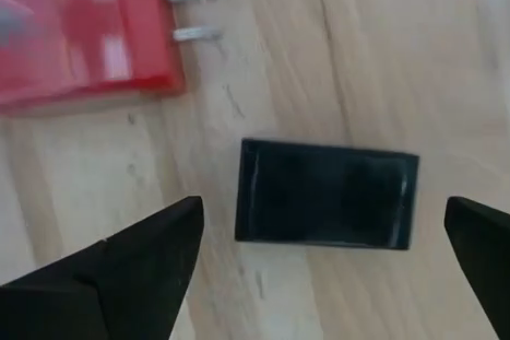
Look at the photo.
In this camera frame, the fingers aim at the red charger once they move up.
To be in line with the red charger, the fingertips should slide 3.0 in left.
Moving straight along its axis, the tool tip reaches the level of the red charger after 0.5 in.
